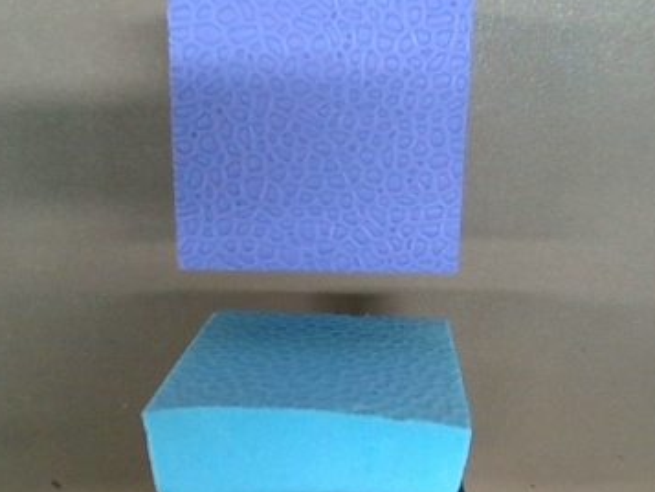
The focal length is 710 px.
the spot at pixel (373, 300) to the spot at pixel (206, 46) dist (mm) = 103
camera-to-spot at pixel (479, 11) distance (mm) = 191
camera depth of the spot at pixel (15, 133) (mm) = 203
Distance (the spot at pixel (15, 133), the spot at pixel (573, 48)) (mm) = 157
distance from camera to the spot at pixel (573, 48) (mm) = 192
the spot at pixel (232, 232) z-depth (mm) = 143
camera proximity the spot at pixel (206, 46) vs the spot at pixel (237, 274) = spot at pixel (206, 46)
